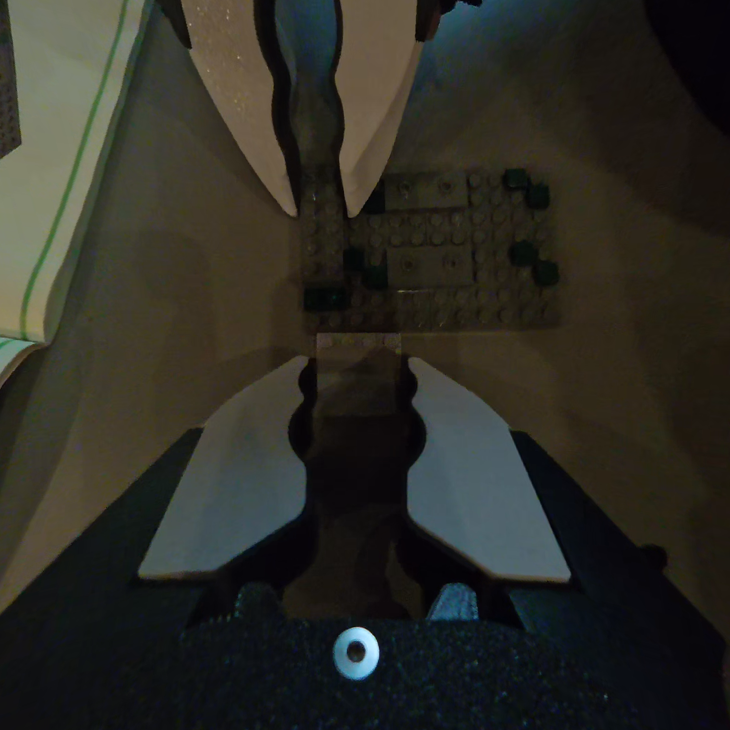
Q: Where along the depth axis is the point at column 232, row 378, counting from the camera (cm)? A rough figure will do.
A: 15 centimetres
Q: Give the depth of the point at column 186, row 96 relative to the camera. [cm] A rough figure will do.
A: 18 centimetres
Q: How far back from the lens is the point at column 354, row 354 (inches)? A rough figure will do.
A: 6 inches
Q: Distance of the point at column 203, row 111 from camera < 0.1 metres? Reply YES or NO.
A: NO
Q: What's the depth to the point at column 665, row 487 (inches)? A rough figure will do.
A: 5 inches
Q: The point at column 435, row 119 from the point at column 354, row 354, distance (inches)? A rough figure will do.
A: 4 inches
